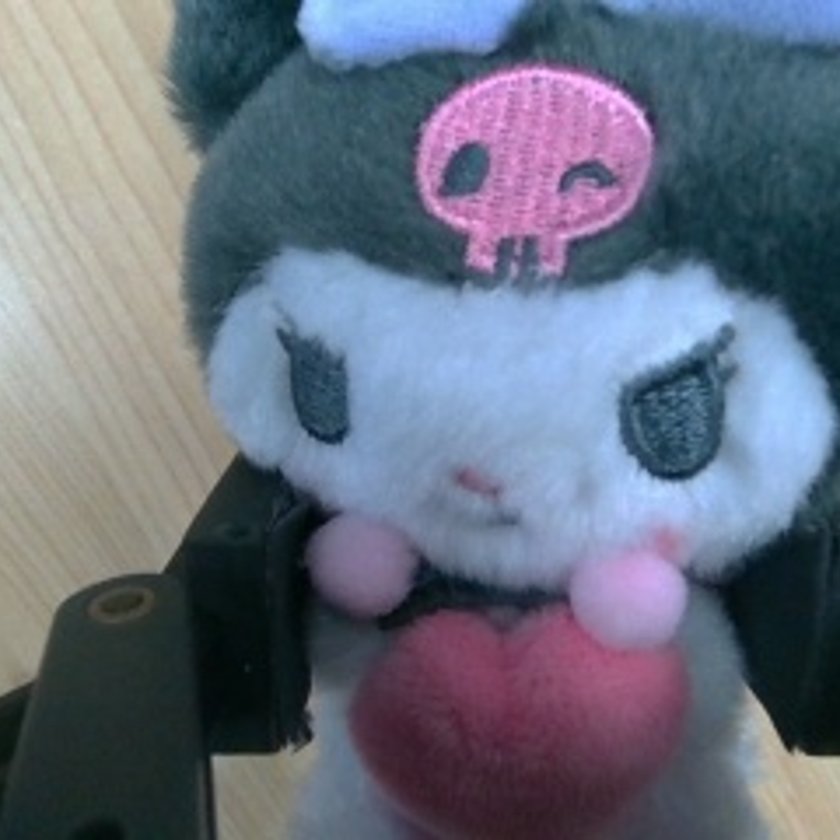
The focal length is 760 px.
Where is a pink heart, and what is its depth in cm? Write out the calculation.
Pixel: (516, 722)
Opposite edges: (351, 724), (680, 724)
Span in the image = 680 - 351 = 329 px
Actual span ≈ 3.1 cm
Depth = focal length × actual span / span in the image = 760 × 3.1 / 329 = 7.2 cm
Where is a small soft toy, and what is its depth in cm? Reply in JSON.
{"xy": [575, 239], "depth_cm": 6.4}
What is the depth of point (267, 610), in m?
0.072
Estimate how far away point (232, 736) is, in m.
0.076
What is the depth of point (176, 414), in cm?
19.3
